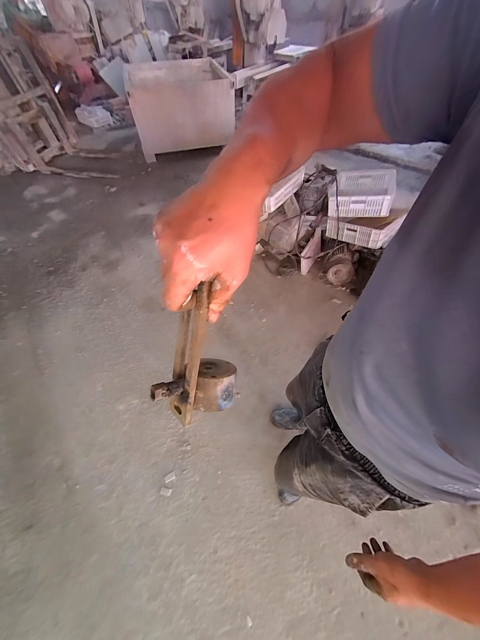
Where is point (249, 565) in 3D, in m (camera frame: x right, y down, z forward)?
(0.030, 0.767, 0.706)

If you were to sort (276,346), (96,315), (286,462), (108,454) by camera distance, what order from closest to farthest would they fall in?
(286,462)
(108,454)
(276,346)
(96,315)

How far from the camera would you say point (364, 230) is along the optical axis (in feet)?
4.212

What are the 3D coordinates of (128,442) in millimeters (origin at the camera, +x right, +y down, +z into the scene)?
(-512, 560, 1034)

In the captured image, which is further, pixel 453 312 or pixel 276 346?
pixel 276 346

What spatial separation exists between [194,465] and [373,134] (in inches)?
43.78

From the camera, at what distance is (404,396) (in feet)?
0.782

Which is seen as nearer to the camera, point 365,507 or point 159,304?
point 365,507

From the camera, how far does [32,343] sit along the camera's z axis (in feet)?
4.426

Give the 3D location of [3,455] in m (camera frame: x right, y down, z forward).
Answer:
(-1.011, 0.580, 0.967)

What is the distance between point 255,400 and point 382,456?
831 millimetres

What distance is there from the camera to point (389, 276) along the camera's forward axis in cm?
24.1

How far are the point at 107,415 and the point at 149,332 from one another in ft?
1.632

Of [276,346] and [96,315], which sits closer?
[276,346]

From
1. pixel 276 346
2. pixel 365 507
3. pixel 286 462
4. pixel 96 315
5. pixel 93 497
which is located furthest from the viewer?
pixel 96 315

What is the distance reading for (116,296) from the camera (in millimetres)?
1602

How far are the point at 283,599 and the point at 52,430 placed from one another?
1.104 meters

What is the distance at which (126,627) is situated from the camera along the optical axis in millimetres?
633

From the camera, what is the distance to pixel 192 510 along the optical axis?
2.732ft

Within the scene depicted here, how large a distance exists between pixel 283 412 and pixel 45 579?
37.83 inches

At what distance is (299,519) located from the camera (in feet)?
2.589

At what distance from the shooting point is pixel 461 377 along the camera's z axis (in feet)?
0.608

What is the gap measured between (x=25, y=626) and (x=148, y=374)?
84.2cm
